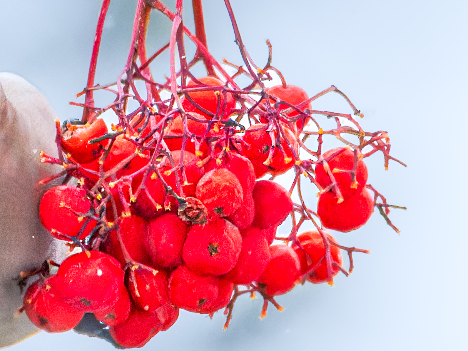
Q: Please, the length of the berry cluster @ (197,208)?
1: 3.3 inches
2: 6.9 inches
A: 1: 3.3 inches
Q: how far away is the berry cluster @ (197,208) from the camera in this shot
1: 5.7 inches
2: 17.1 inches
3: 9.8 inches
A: 3: 9.8 inches
